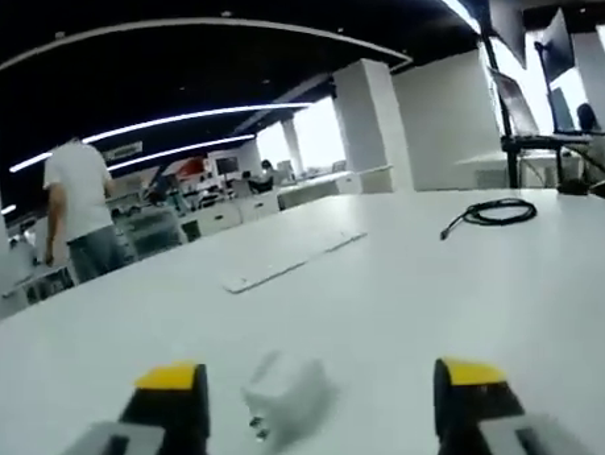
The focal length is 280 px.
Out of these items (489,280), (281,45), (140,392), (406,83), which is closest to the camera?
(140,392)

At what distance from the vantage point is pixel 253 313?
12.50 inches

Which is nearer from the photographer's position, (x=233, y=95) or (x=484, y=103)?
(x=484, y=103)

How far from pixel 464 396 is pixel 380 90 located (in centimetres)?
481.9

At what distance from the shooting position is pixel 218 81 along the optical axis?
384.1cm

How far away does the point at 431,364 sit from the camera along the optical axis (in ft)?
0.544

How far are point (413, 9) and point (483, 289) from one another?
392.3 centimetres

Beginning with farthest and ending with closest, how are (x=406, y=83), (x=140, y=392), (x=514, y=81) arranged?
(x=406, y=83) > (x=514, y=81) > (x=140, y=392)

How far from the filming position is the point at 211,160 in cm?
573.3

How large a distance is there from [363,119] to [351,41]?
1353 mm

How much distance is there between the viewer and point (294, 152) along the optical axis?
6265 millimetres

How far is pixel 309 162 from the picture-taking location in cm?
617.2

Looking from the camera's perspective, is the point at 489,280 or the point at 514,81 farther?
the point at 514,81

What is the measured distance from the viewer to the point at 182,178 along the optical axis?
5612 mm

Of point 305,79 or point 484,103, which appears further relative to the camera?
point 305,79

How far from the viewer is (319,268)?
420mm

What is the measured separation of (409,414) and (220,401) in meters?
0.137

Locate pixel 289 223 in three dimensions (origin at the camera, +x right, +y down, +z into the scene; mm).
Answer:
(-41, -12, 854)

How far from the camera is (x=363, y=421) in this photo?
0.135 m

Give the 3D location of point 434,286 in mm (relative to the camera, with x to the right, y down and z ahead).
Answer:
(144, 64, 274)

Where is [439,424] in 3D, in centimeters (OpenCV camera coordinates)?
(4.5, 6.6, 6.7)

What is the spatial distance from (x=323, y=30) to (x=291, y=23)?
47.3 centimetres

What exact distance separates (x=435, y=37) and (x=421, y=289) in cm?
479.1
